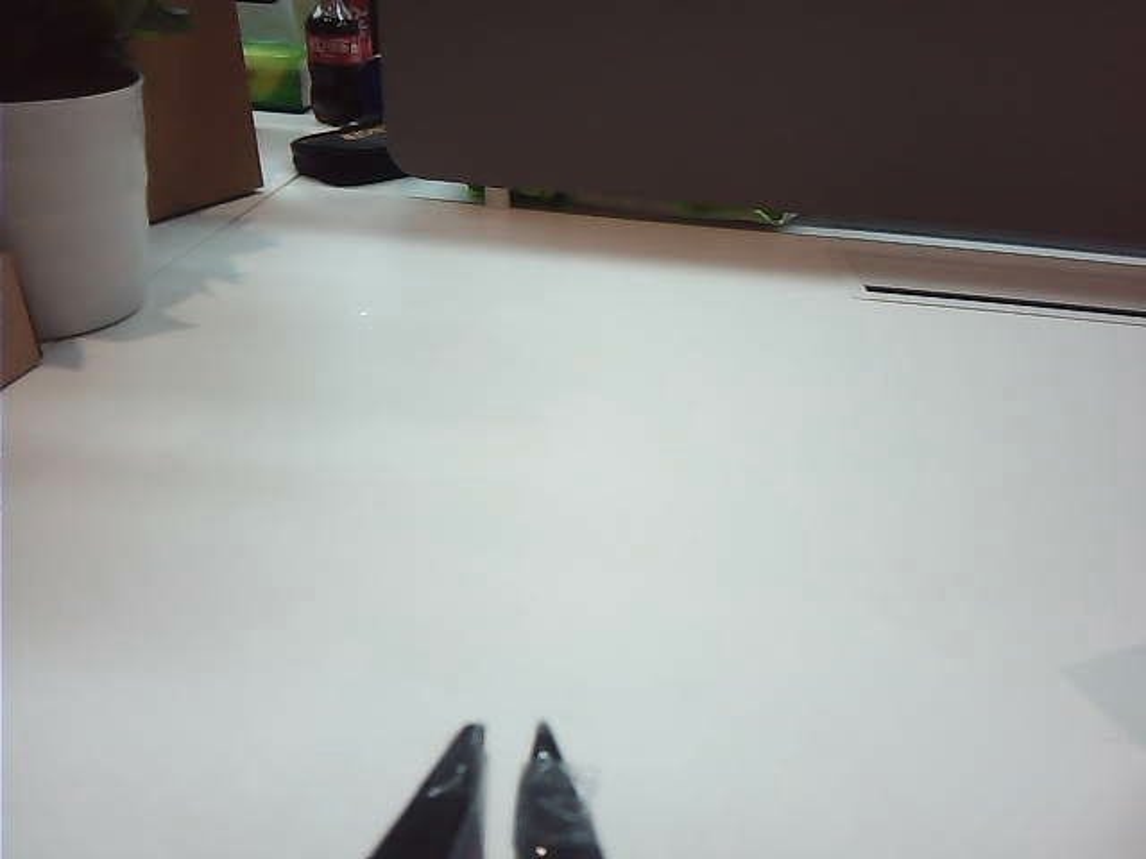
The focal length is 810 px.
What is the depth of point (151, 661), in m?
0.284
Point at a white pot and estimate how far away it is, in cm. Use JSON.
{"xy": [74, 161], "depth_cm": 43.6}
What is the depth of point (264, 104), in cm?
101.4
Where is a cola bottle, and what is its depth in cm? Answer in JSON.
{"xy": [341, 40], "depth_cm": 90.3}
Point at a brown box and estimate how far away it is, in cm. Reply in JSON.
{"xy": [197, 106], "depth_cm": 65.0}
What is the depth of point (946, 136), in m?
0.679
